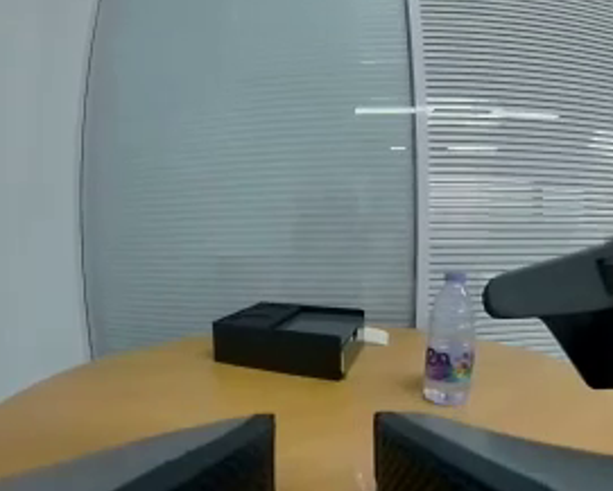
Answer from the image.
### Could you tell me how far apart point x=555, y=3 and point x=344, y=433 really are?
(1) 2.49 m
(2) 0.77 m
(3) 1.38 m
(3) 1.38 m

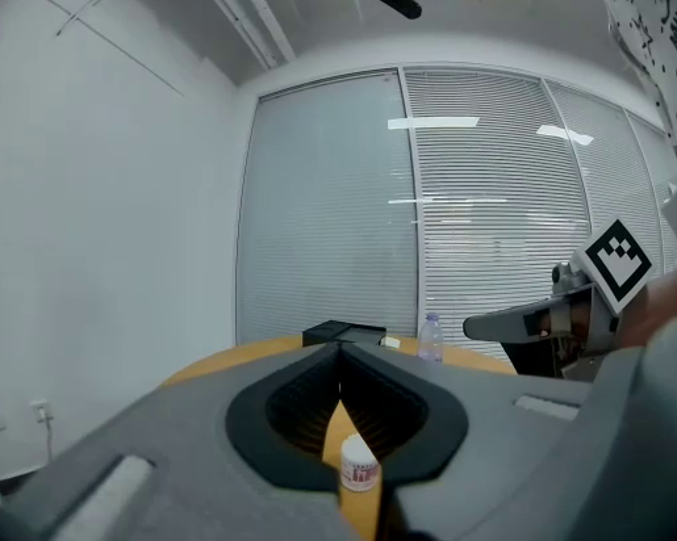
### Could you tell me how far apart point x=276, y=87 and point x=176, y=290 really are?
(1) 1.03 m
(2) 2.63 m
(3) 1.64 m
(3) 1.64 m

